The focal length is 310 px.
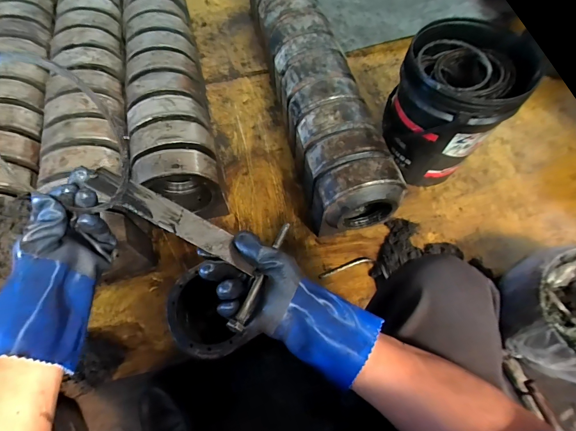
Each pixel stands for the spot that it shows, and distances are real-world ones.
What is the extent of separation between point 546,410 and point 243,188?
0.97m

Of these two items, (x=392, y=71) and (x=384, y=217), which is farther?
(x=392, y=71)

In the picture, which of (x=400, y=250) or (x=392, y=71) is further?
(x=392, y=71)

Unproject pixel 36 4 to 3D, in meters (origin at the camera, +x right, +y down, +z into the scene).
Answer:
(-0.924, -0.777, 1.141)

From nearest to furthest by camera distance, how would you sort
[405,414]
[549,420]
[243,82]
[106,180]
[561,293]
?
[405,414], [106,180], [549,420], [561,293], [243,82]

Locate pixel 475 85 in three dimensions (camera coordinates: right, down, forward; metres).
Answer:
(0.453, -0.314, 0.751)

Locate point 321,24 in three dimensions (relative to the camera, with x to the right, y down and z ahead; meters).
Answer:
(0.112, -0.637, 1.037)

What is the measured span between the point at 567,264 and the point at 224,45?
1.45m

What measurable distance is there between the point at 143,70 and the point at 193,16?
0.78 metres

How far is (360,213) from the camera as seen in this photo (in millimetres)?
938

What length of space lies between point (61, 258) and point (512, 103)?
2.963ft

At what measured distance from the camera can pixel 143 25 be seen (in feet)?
3.40

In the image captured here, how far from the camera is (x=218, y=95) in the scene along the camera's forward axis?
123.1cm

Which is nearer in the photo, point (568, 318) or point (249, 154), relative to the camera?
point (568, 318)

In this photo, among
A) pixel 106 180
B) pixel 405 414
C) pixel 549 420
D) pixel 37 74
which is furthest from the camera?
pixel 37 74

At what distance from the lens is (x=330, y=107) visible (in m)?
0.85

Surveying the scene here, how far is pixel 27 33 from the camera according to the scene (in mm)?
1044

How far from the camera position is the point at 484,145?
3.651 ft

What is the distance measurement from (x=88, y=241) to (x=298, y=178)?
0.71 meters

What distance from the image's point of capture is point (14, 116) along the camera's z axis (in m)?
0.88

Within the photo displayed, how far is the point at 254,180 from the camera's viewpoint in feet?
3.39

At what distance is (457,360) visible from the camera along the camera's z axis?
0.35 metres

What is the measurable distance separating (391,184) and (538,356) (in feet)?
1.70
